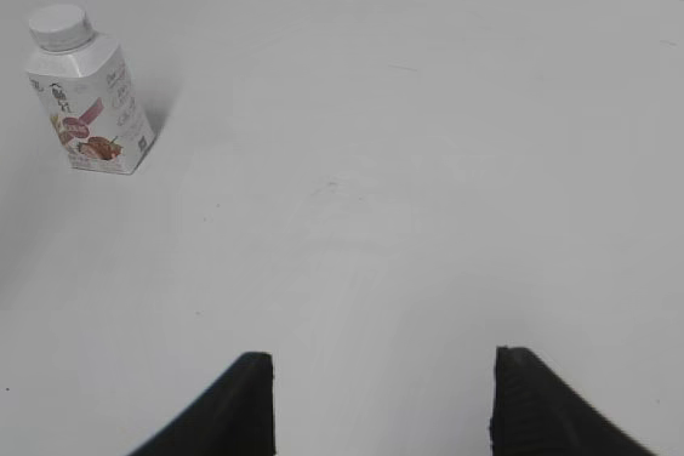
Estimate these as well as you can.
Q: Moving the bottle seen at [77, 69] away from the photo's centre by pulling: which side is the puller on, left or right?
A: left
Q: If this image were displayed mirrored, would the white cap seen at [61, 27] show up on the left or right half?
A: right
Q: To tow the bottle seen at [77, 69] toward the nearer side edge of the picture, do you pull it right?
A: no
